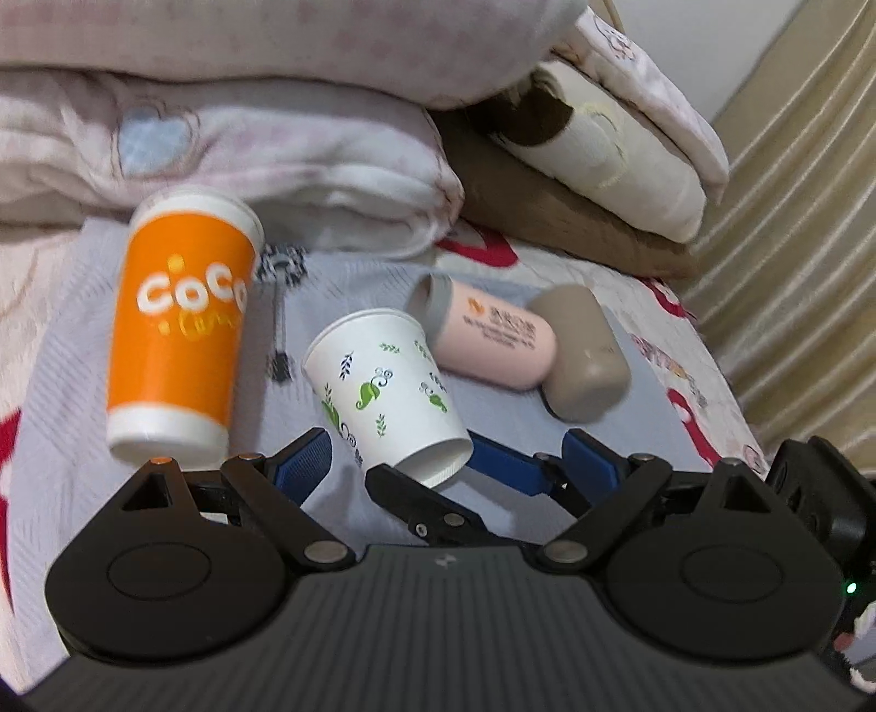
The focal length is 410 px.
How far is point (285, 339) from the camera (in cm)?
25.0
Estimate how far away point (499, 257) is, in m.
0.497
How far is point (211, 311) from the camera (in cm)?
16.3
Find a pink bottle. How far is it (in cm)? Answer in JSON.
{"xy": [482, 337], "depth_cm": 27.3}
